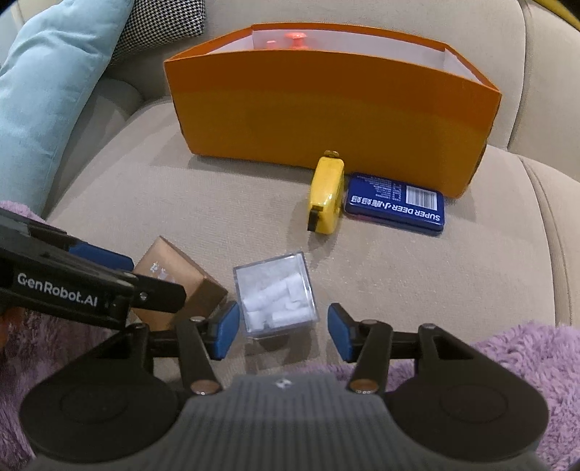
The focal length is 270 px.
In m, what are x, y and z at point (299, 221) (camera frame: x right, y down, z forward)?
(0.012, -0.017, 0.224)

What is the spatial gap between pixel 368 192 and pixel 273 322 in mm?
140

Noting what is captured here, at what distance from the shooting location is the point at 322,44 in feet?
0.978

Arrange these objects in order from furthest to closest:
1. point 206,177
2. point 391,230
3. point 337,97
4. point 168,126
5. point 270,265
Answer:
point 168,126 → point 206,177 → point 391,230 → point 337,97 → point 270,265

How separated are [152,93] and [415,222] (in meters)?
0.531

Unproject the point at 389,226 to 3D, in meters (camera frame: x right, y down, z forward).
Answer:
(0.086, -0.012, 0.212)

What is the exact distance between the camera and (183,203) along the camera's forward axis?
0.827 ft

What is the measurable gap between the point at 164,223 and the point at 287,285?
0.531ft

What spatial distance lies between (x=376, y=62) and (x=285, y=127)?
9.6 cm

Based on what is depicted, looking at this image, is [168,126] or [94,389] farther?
[168,126]

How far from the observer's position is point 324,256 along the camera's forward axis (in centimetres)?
20.4

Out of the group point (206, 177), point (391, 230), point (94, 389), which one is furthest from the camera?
point (206, 177)

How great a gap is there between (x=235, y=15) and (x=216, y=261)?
0.384m

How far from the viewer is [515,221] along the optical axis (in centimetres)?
19.9

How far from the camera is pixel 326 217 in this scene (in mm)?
185

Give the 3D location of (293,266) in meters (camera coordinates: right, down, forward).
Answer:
(0.004, 0.013, 0.140)

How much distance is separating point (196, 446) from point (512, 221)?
0.980 ft

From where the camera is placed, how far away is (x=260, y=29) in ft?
0.995

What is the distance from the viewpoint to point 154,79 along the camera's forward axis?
420mm

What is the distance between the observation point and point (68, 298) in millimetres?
79

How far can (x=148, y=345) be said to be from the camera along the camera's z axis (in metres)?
0.075

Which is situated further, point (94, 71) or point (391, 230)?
point (94, 71)

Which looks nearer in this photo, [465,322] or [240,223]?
[465,322]
